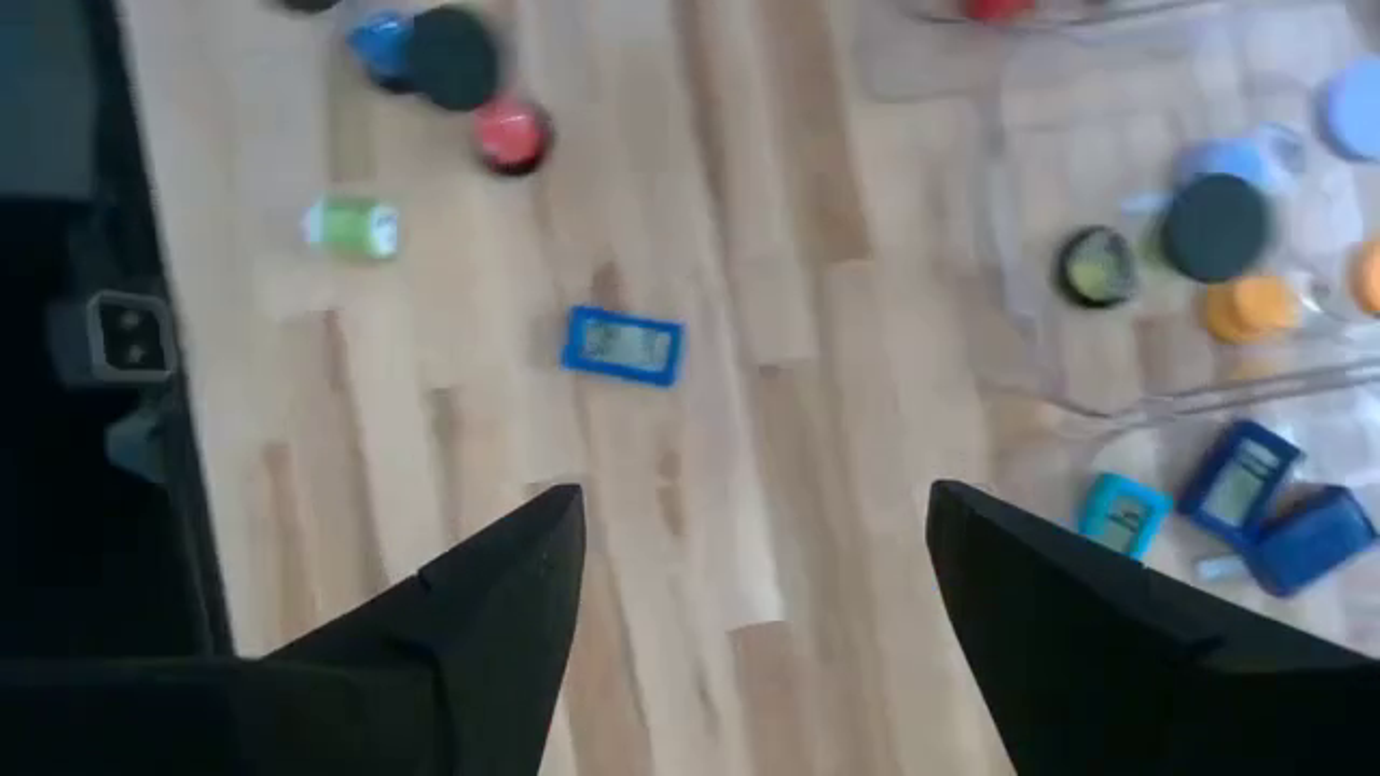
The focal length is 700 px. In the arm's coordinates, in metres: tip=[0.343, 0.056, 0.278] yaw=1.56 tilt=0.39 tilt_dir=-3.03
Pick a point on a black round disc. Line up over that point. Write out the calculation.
Black round disc: pixel (453, 46)
Going straight down, the gripper lands at: (748, 435)
Offset right in the image ≈ -0.129 m
Offset up in the image ≈ 0.171 m
Image right, in the arm's axes = (cos(yaw), sin(yaw)) = (cos(1.56), sin(1.56)) = (0.011, 1.000)
Image up, in the arm's axes = (-sin(yaw), cos(yaw)) = (-1.000, 0.011)
Move = offset right * image right + offset up * image up = -0.129 * (0.011, 1.000) + 0.171 * (-1.000, 0.011) = (-0.172, -0.127) m
Goal = tip + move = (0.343, 0.056) + (-0.172, -0.127) = (0.171, -0.071) m
Length of the move = sqrt((-0.172)^2 + (-0.127)^2) = 0.214 m
Already lined up (within 0.02 m)? 0.214 >= 0.02, so no
